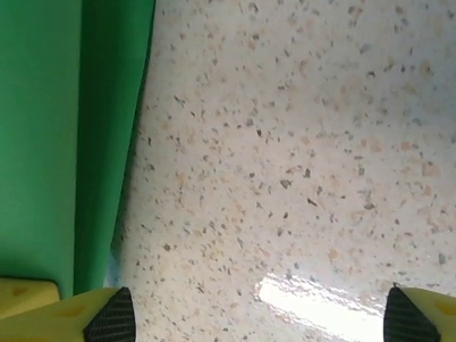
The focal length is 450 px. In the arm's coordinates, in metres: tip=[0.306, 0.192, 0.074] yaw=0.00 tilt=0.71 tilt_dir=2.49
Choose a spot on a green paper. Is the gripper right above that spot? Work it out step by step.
Green paper: pixel (36, 130)
Spot straight below the gripper: (367, 241)
Error right in the picture: about -0.088 m
Error up in the picture: about 0.038 m
Picture right, in the arm's axes = (cos(yaw), sin(yaw)) = (cos(0.00), sin(0.00)) = (1.000, 0.000)
Picture up, in the arm's axes = (-sin(yaw), cos(yaw)) = (0.000, 1.000)
Move = error right * picture right + error up * picture up = -0.088 * (1.000, 0.000) + 0.038 * (0.000, 1.000) = (-0.088, 0.038) m
Goal = tip + move = (0.306, 0.192) + (-0.088, 0.038) = (0.218, 0.230) m
Distance to move = sqrt((-0.088)^2 + 0.038^2) = 0.096 m
Lined up (within 0.02 m)? 0.096 >= 0.02, so no
